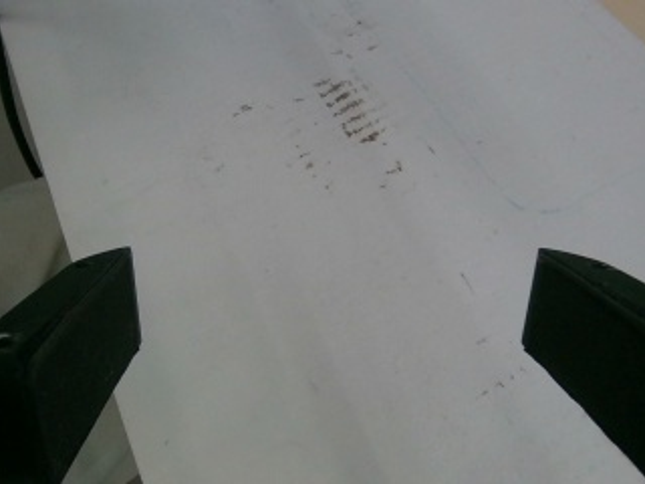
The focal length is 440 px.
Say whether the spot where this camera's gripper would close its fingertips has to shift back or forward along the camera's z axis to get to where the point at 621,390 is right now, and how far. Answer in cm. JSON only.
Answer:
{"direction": "back", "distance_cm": 3.8}

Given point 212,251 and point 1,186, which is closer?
point 212,251

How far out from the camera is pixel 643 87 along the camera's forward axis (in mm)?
380

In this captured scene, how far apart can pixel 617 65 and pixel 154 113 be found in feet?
1.28

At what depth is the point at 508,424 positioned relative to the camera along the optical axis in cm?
27.0

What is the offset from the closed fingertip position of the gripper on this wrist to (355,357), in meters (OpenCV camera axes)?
(0.020, 0.067, 0.167)

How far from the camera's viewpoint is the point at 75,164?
0.32 meters

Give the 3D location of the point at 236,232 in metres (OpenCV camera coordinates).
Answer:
(-0.061, -0.006, 0.309)

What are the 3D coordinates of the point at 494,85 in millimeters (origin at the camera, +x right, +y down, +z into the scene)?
(142, -130, 373)

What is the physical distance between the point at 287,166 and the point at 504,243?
16.6 centimetres

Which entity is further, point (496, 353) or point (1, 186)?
point (1, 186)

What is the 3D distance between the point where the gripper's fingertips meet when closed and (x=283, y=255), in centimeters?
19.3

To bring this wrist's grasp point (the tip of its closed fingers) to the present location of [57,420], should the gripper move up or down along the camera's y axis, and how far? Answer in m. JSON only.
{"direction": "down", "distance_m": 0.020}

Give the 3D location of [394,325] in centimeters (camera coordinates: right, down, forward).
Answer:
(4.6, 5.4, 28.9)

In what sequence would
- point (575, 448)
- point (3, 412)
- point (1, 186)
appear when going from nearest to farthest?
1. point (3, 412)
2. point (575, 448)
3. point (1, 186)

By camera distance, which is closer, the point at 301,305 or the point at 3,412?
the point at 3,412

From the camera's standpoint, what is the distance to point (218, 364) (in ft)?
0.90

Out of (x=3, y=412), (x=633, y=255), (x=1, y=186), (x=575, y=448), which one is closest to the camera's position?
(x=3, y=412)

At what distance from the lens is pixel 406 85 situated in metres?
0.37

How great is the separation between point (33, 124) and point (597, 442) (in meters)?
0.45

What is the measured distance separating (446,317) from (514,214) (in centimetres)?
9.6

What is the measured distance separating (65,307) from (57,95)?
1.176 ft

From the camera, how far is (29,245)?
43.4 centimetres

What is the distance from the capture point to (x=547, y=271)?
91 mm

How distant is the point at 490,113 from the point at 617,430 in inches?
12.86

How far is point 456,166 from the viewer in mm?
340

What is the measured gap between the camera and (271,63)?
1.220ft
